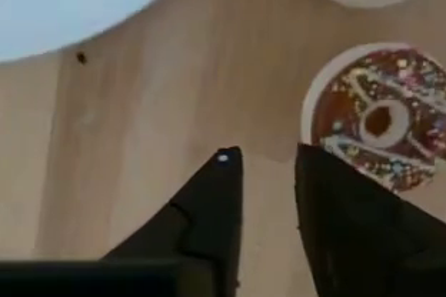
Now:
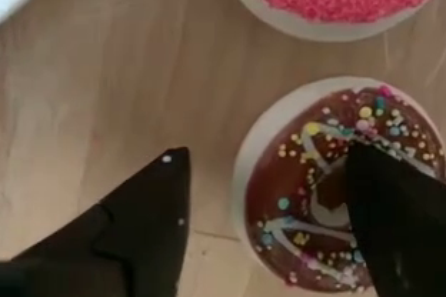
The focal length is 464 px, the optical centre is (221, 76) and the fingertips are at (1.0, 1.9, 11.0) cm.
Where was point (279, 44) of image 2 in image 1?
[333, 13]
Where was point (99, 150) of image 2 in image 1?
[206, 98]
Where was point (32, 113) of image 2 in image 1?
[161, 71]
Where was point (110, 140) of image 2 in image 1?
[214, 90]
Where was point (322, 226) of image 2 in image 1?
[368, 145]
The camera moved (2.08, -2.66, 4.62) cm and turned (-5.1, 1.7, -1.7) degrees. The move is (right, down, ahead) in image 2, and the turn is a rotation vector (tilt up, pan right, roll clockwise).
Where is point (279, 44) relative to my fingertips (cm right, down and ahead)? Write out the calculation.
Match in image 1: (333, 13)
Lens distortion: small
With the camera's turn undone = (333, 13) rotated by (5.1, -1.7, 1.7) degrees = (323, -26)
Parallax in y = -26 - 44 = -70 px
Pixels from centre = -26 - 76 = -102 px
Depth = (focal length · move down - pixels from centre · move ahead) / parallax = (464 · (-2.66) - (-102) · 4.62) / (-70) = (-1234.24 - (-471.24)) / (-70) = -763 / (-70) = 10.9 cm
Right of the camera = (x - centre x) · depth / focal length = (279 - 221) · 10.9 / 464 = 1.4 cm
Down from the camera = (y - centre y) · depth / focal length = (44 - 76) · 10.9 / 464 = -0.8 cm
Offset = (right, down, depth) - fingertips = (1.4, -0.8, 10.9) - (1.0, 1.9, 11.0) = (0.4, -2.7, -0.1) cm
If I closed now, would that point be between the fingertips? no
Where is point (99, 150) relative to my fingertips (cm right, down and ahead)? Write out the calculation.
Match in image 1: (206, 98)
Lens distortion: small
With the camera's turn undone = (206, 98) rotated by (5.1, -1.7, 1.7) degrees = (192, 56)
Parallax in y = 56 - 150 = -94 px
Pixels from centre = 56 - 76 = -20 px
Depth = (focal length · move down - pixels from centre · move ahead) / parallax = (464 · (-2.66) - (-20) · 4.62) / (-94) = (-1234.24 - (-92.4)) / (-94) = -1141.84 / (-94) = 12.1 cm
Right of the camera = (x - centre x) · depth / focal length = (99 - 221) · 12.1 / 464 = -3.2 cm
Down from the camera = (y - centre y) · depth / focal length = (150 - 76) · 12.1 / 464 = 1.9 cm
Offset = (right, down, depth) - fingertips = (-3.2, 1.9, 12.1) - (1.0, 1.9, 11.0) = (-4.2, 0.0, 1.1) cm
If I closed now, would that point be between the fingertips? maybe
